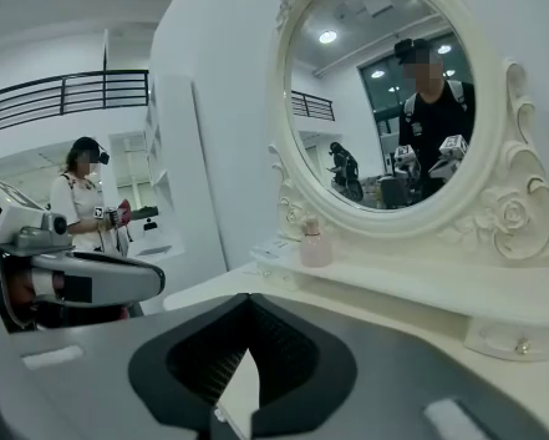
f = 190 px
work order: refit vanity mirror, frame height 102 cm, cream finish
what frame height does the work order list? 102 cm
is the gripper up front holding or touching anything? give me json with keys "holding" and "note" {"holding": "unclear", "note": "a pale pointed shape shows between the black jaws, but it could just be the surface behind them"}
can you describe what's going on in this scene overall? a black and grey gripper is in front of a cream vanity with an ornate oval mirror, in a bright white room with a black railing up above. a person in a white top and dark headgear stands off to the left holding some equipment. the mirror shows someone in a black cap and dark shirt with gear in front of them.
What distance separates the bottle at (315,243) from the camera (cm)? 42.5
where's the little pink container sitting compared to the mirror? it's on the white vanity ledge, just below the lower left part of the mirror.
